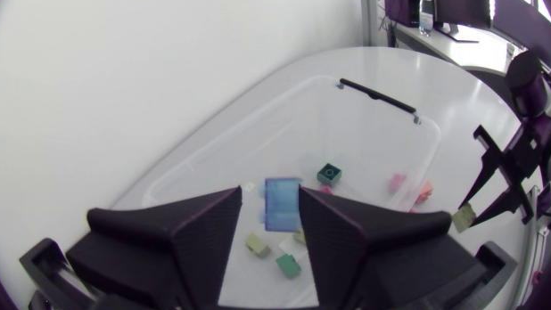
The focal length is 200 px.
Query: Is the surface at (253, 197) farther from the camera than the surface at (413, 44), or is it the other way around?
Result: the surface at (413, 44)
Query: How far off is the surface at (134, 177) from whoever took this picture, in m?
Result: 0.449 meters
Query: Please tell me the depth of the surface at (157, 108) as seen from the camera. Use m.
Result: 0.431 meters
Query: Depth check: is the surface at (146, 126) in front of the surface at (163, 157) from the camera's point of view? Answer yes or no.
Result: yes
Query: Depth estimate for the surface at (384, 141), please. Use m.
Result: 0.380 meters
